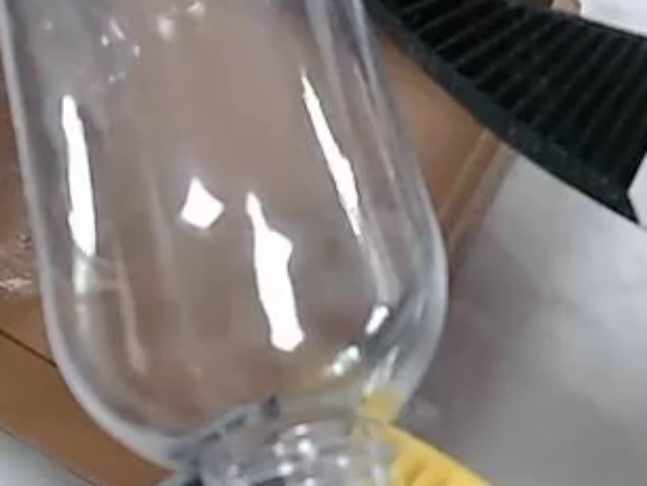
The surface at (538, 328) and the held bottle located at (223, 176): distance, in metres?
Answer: I'd say 0.161 metres.
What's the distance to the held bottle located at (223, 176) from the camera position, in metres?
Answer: Depth: 0.123 metres.
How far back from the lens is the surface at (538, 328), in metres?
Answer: Roughly 0.263 metres.
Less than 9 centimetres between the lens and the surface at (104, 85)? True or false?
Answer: False.
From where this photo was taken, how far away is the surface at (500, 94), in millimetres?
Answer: About 130 millimetres from the camera.
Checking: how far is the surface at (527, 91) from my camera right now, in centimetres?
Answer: 12.9 centimetres from the camera.
